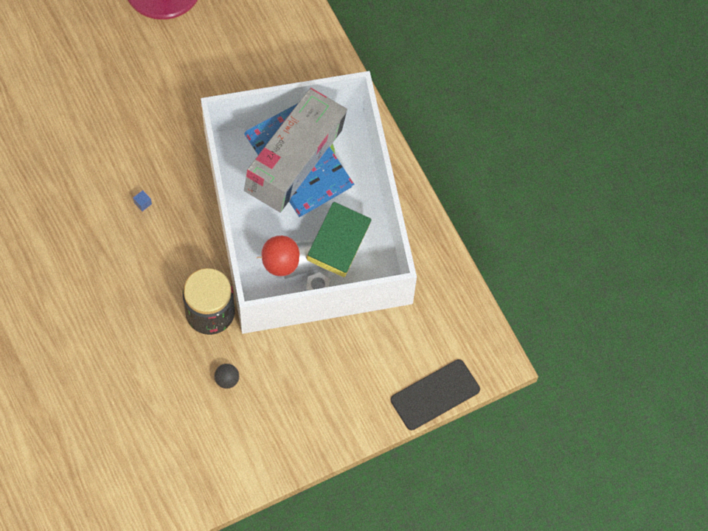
Prompt: Estimate the depth separation of the surface at 382,79 relative to the surface at 280,303.
Options: 2.7 ft | 4.3 ft | 1.7 ft
Response: 4.3 ft

Prompt: Find the depth of the jar seen at 209,302.
Options: 21.2 ft | 10.0 ft | 14.6 ft | 6.9 ft
Response: 10.0 ft

Prompt: What is the depth value of the surface at 361,83?
Options: 10.6 ft | 6.2 ft
Response: 10.6 ft

